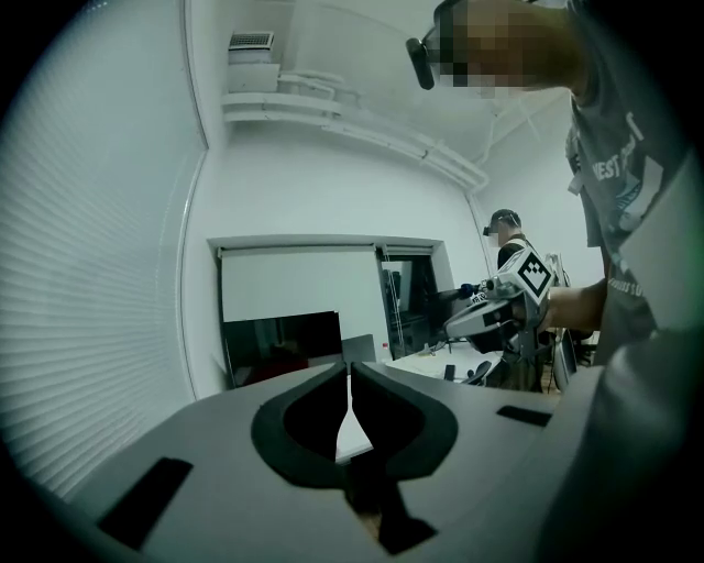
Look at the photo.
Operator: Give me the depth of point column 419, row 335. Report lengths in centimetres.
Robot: 122cm
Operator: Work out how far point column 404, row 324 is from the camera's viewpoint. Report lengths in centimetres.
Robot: 154cm
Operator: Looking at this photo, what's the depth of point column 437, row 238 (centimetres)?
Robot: 167cm
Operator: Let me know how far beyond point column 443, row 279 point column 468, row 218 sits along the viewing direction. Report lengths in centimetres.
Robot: 38cm
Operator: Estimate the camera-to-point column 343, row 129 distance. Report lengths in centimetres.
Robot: 120cm
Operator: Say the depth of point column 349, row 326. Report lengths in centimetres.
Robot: 128cm
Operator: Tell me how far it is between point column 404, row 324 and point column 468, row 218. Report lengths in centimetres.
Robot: 195cm
